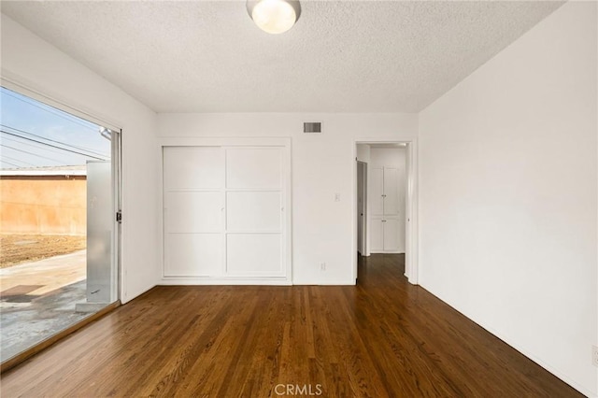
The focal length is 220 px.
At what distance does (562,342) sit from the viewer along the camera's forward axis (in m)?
1.56

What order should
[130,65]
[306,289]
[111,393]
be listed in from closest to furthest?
[111,393], [130,65], [306,289]

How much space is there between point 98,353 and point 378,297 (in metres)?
2.92

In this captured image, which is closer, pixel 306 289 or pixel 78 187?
pixel 78 187

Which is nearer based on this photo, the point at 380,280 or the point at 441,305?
the point at 441,305

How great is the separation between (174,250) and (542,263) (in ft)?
13.6

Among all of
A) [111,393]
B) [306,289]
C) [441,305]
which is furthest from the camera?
[306,289]

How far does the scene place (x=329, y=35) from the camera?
1802mm

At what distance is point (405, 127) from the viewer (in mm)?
3414

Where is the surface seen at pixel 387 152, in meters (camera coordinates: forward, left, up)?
(5.34, -2.10, 1.10)

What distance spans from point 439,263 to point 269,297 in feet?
7.42

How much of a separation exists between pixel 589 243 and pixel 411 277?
7.24ft

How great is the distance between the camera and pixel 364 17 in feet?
5.31

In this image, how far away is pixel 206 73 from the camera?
235 centimetres

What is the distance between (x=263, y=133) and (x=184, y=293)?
8.37ft

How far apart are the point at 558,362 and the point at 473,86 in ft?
8.08

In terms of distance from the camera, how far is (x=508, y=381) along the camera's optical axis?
1.56 meters

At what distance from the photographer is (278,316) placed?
2457 millimetres

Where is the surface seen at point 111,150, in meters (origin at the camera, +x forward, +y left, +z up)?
(2.70, 2.25, 0.58)

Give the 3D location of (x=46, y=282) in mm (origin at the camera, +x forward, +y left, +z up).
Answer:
(2068, 2330, -771)

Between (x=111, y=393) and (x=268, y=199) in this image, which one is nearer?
(x=111, y=393)

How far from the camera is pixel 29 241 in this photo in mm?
1888

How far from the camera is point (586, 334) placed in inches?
56.7
